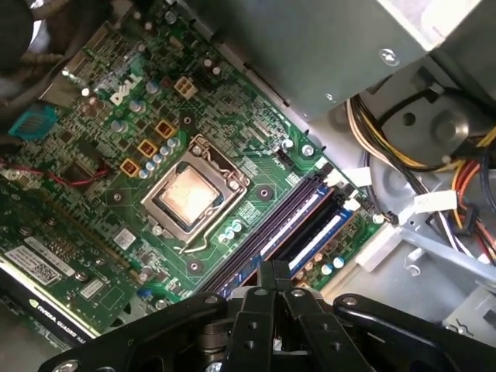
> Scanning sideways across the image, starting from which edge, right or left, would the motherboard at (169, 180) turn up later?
right
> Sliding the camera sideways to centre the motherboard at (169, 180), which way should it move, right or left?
left
